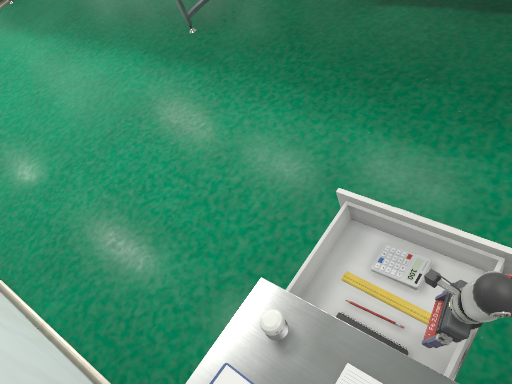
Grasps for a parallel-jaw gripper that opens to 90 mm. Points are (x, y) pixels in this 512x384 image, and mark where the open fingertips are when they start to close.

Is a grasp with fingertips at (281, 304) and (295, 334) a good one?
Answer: No

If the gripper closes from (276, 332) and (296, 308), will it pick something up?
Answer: No

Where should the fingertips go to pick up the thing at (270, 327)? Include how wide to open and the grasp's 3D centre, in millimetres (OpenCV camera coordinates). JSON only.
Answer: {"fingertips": [[261, 335], [287, 315]], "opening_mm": 82, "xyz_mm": [46, 334, 1152]}

